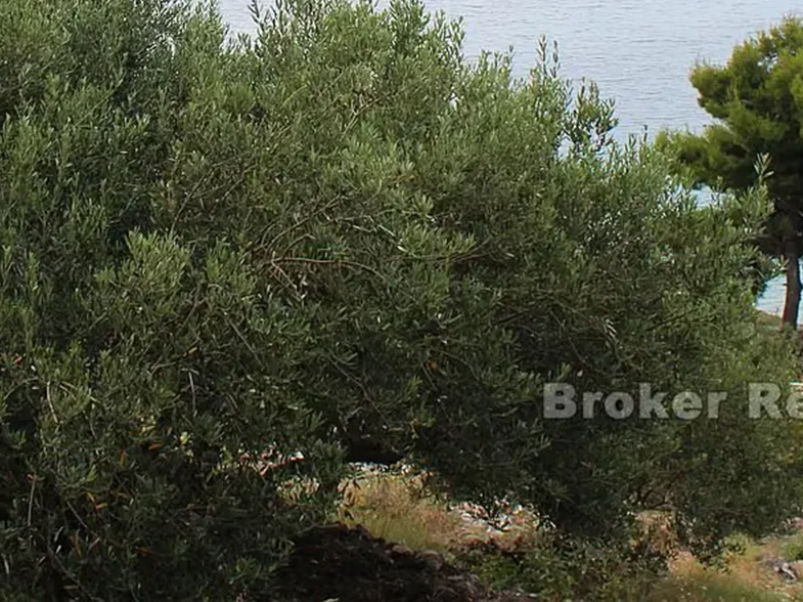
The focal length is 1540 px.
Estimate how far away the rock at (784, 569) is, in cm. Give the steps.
Edge pixels: (778, 560), (793, 581)
Physical size ≈ 23.6 cm
Size in the image = √((793 - 778)² + (581 - 560)²) = 26 px
Distance = focal length × physical size / size in the image = 1540 × 23.6 / 26 = 1397.8 cm
